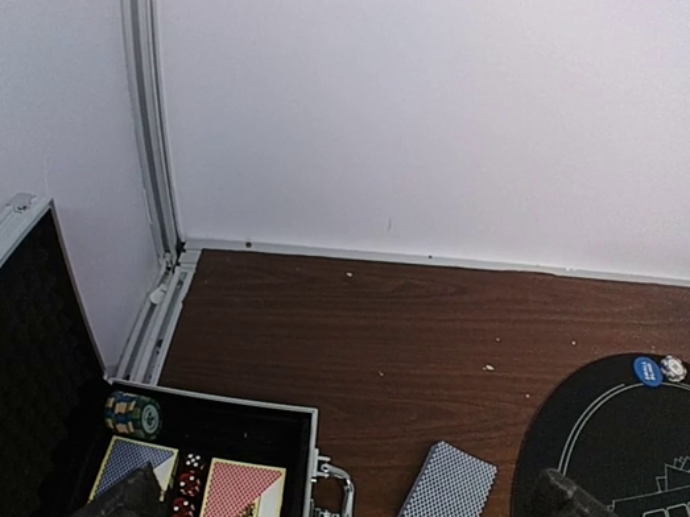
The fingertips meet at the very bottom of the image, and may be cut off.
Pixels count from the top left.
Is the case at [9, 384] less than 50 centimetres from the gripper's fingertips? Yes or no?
yes
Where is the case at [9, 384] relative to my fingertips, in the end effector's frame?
22.4 centimetres to the left; 8.0 centimetres down; 11.8 centimetres forward
